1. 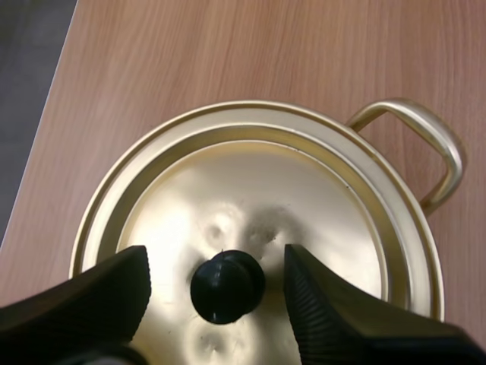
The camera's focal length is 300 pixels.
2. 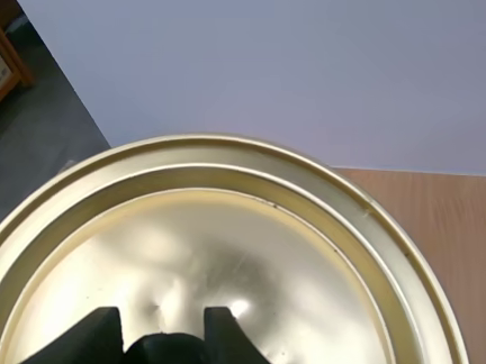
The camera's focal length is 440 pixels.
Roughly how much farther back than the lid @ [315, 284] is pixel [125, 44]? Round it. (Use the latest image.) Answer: Pixel [125, 44] is farther by 13 in.
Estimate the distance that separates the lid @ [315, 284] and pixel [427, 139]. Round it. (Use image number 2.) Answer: Best guess: 15 in.
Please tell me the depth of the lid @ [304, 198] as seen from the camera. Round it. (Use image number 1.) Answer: 5 in, roughly.
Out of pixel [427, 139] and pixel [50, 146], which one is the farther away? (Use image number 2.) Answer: My answer is pixel [50, 146].
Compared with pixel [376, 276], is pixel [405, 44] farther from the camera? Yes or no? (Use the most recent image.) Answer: yes
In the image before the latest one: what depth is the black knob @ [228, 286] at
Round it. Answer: That's 4 in.
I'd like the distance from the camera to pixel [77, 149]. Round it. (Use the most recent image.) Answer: Pixel [77, 149] sits about 73 in away.
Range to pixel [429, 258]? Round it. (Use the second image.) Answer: 17 in or so.
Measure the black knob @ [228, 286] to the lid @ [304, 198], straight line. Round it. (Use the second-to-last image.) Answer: Looks like 2 in.
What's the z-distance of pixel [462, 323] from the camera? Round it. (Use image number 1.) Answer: The camera is 7 in from pixel [462, 323].
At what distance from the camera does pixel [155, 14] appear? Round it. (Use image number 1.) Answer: Somewhere near 11 in.
